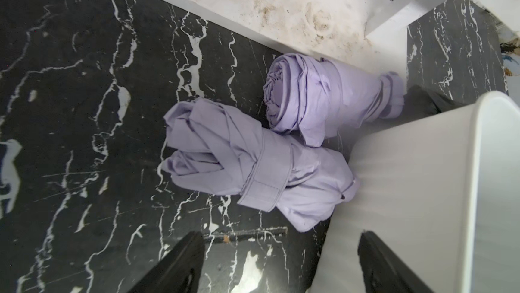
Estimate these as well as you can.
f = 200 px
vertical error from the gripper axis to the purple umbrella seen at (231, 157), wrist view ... 0.006 m up
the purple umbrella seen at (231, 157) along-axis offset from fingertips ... 0.056 m
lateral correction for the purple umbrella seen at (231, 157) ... 0.036 m left
